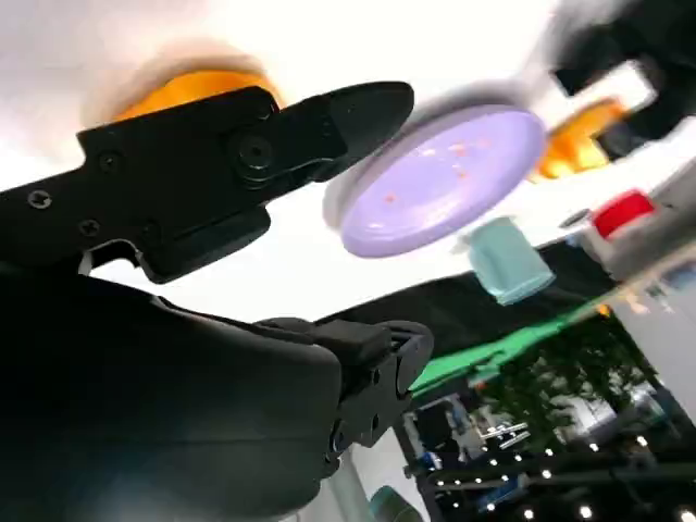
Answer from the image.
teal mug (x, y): <505, 262>
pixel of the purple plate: <442, 179>
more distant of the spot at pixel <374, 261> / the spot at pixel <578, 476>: the spot at pixel <578, 476>
